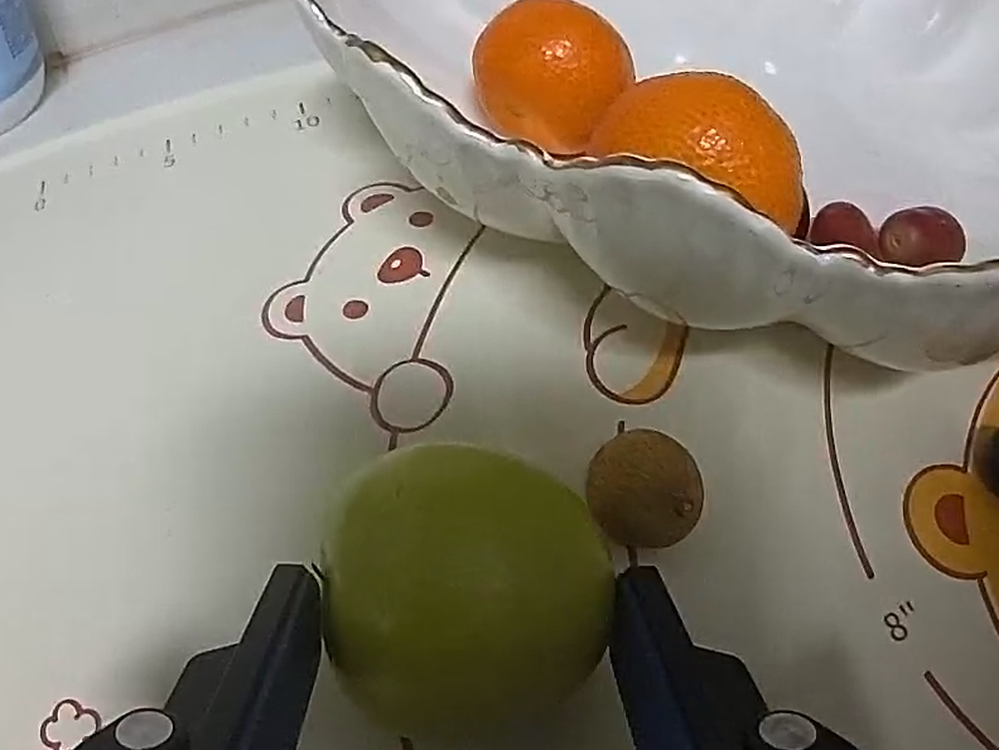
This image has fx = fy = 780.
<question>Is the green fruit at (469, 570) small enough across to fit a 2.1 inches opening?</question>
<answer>Yes.</answer>
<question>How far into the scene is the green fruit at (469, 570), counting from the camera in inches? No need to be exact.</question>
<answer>4</answer>
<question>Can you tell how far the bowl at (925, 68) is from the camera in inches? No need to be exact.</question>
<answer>10</answer>
